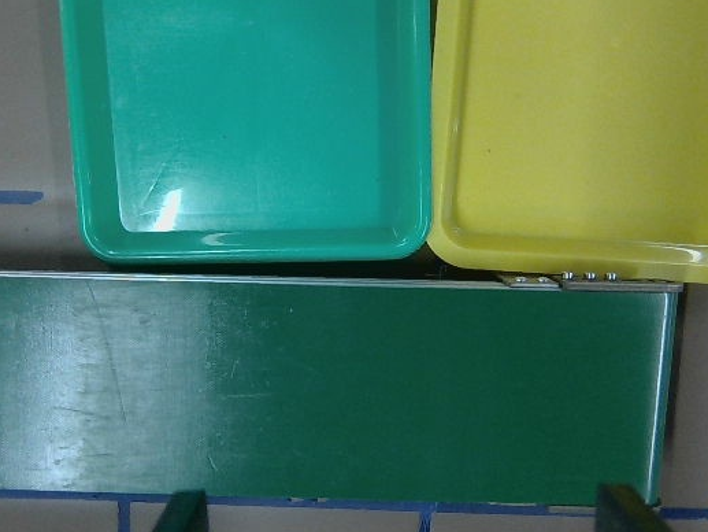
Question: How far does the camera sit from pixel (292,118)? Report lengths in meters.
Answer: 0.466 m

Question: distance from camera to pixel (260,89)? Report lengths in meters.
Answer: 0.464 m

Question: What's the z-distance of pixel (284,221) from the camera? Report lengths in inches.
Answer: 18.8 in

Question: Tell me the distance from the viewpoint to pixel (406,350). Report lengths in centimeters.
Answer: 42.3 cm

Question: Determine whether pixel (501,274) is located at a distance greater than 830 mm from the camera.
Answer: no

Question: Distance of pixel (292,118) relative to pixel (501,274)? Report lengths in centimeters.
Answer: 19.1 cm

